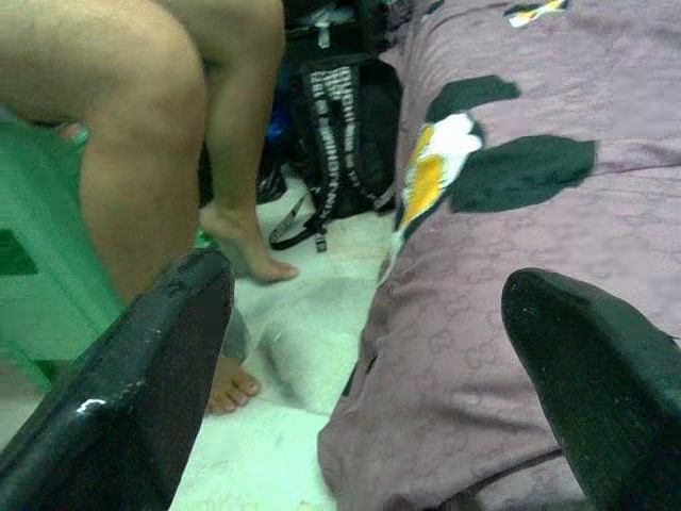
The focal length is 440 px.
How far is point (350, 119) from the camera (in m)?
0.980
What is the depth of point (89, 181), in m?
0.423
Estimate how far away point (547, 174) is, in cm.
27.1
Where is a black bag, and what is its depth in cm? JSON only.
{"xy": [346, 96], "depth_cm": 96.9}
